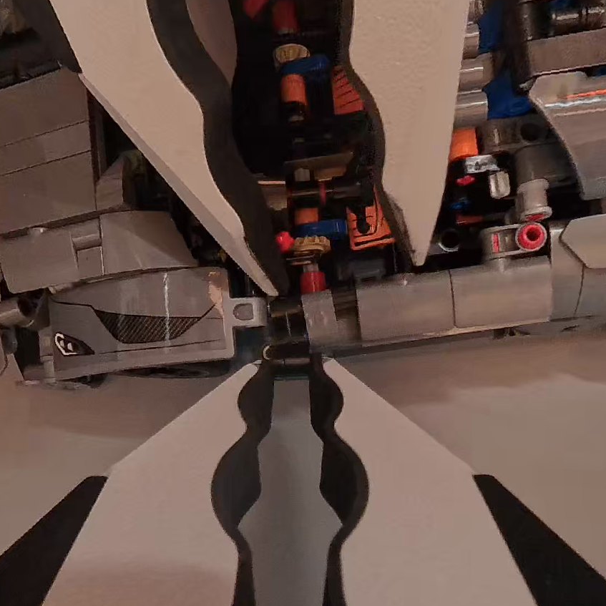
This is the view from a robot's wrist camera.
(1) How far from the spot at pixel 132,239 is the spot at pixel 440,149? (in meters) Number only.
Solution: 0.079
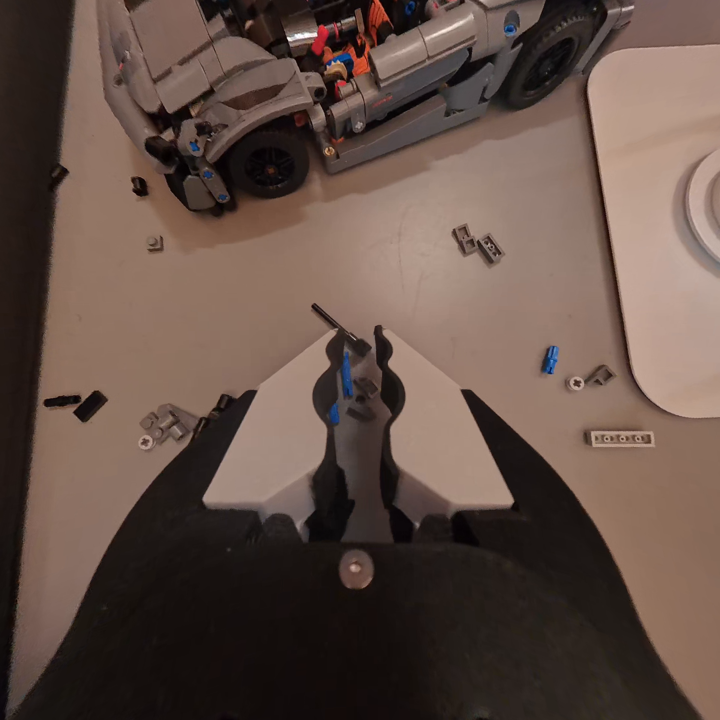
(2) How far from the spot at pixel 132,420 is the spot at pixel 704,257? (in meters) Number only.
Solution: 0.333
